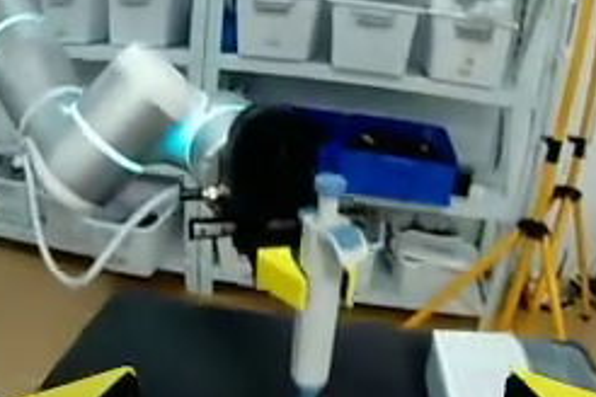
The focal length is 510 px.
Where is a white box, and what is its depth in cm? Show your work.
Location: (371, 32)
Endpoints: (333, 33), (410, 42)
Size in the image = √((410 - 333)² + (42 - 33)²) = 78 px
True size ≈ 24.3 cm
Depth = focal length · true size / size in the image = 510 · 24.3 / 78 = 158.9 cm
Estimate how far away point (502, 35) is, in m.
1.51
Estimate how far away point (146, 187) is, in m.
2.12
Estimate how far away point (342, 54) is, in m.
1.59
